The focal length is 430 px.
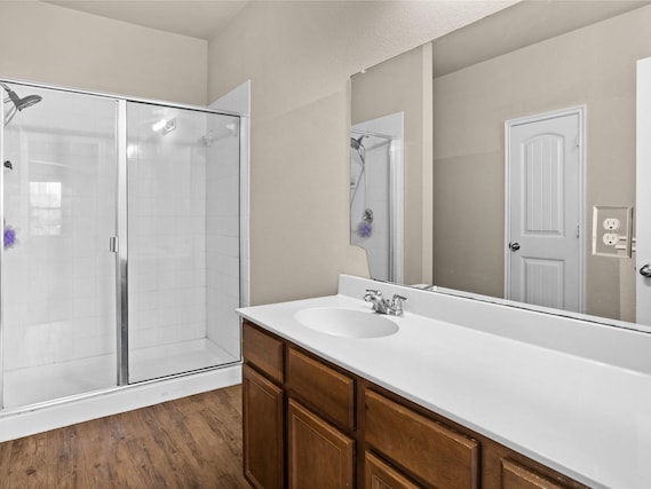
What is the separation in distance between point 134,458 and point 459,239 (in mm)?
1869

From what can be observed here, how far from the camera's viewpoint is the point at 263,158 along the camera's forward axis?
2876mm

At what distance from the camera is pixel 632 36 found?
1.12 metres

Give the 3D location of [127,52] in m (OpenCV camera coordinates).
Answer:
(-1.58, -1.53, 3.44)

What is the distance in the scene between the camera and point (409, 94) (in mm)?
1823

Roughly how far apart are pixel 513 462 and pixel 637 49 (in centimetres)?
107

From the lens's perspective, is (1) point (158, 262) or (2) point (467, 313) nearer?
(2) point (467, 313)

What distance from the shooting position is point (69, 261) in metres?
3.18

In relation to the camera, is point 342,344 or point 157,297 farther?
point 157,297

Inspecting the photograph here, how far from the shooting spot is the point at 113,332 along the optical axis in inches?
128

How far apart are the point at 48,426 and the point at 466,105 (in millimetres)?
2703

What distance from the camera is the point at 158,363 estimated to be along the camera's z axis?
3145mm

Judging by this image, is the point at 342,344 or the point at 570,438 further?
the point at 342,344

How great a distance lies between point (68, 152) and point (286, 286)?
1907mm

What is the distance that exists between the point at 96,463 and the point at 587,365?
85.2 inches

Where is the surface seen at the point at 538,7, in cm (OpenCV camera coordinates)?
(67, -74, 134)

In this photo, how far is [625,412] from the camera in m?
0.88

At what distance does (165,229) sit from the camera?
3.43 metres

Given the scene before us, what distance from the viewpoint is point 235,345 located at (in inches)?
126

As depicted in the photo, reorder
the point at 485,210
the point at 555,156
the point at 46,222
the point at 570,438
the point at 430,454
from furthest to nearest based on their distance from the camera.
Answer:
the point at 46,222 > the point at 485,210 > the point at 555,156 > the point at 430,454 > the point at 570,438

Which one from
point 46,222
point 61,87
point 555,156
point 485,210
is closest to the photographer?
point 555,156

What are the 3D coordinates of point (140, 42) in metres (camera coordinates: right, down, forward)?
(-1.49, -1.62, 3.48)

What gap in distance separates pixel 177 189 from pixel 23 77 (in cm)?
128
